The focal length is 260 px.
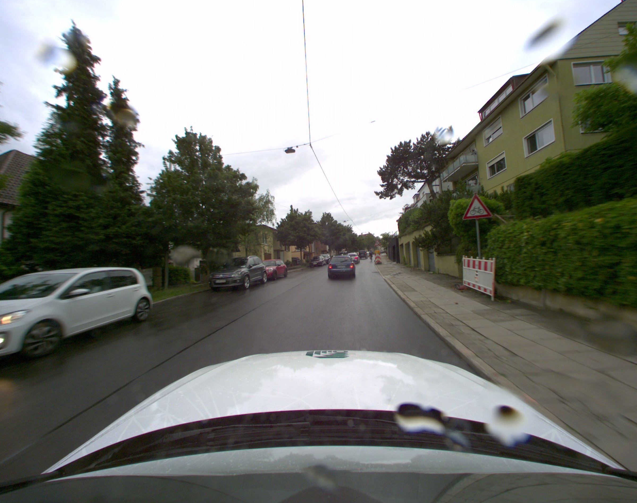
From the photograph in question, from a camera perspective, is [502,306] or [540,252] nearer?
[540,252]

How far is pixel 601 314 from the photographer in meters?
4.17

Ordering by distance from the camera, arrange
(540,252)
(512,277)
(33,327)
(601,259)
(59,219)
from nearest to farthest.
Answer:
(601,259) → (33,327) → (540,252) → (512,277) → (59,219)

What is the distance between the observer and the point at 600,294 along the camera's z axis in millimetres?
4073

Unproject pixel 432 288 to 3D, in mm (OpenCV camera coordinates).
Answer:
(3921, 1275, 8779)

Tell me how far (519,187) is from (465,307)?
3.86 meters

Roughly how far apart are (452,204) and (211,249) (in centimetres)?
1457

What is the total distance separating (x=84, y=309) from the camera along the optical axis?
5.21 metres

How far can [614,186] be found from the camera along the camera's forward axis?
4726mm

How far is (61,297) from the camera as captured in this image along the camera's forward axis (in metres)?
4.87

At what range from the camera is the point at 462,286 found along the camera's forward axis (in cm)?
838

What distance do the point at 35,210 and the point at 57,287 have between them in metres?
10.0

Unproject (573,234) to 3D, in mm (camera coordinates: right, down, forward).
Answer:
(4502, -303, 4448)

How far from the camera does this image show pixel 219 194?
14.9 meters

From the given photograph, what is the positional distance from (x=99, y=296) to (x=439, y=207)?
40.3ft

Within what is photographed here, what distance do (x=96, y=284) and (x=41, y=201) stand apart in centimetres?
1056

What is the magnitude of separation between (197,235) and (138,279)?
23.3 ft

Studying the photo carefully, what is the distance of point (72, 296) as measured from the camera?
5.01 meters

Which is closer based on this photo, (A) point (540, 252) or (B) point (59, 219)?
(A) point (540, 252)

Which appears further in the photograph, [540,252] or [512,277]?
[512,277]

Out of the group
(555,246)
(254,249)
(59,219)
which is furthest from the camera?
(254,249)

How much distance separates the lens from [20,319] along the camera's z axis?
4364 mm

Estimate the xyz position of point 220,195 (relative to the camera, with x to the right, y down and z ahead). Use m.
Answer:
(-4.93, -2.78, 13.21)
